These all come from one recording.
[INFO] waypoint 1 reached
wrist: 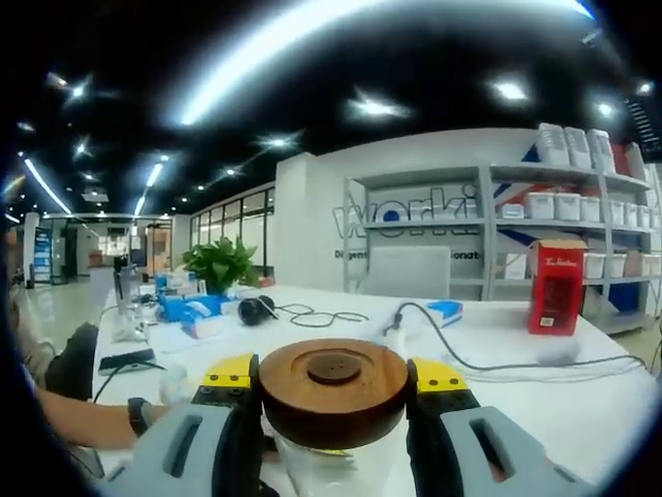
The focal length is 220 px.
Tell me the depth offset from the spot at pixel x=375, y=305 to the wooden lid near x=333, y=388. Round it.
-0.8 metres
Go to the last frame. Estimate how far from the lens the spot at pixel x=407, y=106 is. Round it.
2.2 metres
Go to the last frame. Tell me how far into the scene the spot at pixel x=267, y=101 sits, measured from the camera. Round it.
2.0 metres
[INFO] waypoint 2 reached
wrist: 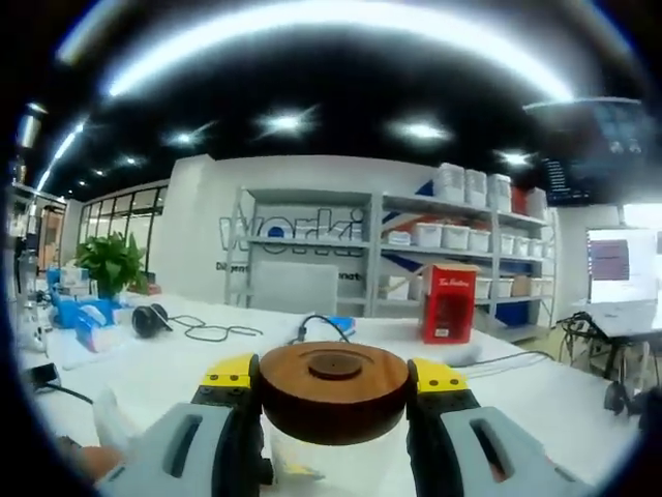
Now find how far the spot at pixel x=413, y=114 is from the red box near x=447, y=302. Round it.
2.4 metres
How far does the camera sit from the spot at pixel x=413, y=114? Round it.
2.1 metres
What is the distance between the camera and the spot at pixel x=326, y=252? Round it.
2.7 metres
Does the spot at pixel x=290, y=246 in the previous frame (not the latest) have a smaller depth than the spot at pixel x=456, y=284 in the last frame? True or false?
false
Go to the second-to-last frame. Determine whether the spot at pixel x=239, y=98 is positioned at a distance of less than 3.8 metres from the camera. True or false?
true
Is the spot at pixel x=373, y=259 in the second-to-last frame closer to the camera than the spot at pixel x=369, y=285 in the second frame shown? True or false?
true
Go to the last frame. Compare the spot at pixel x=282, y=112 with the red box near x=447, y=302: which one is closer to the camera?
the red box near x=447, y=302
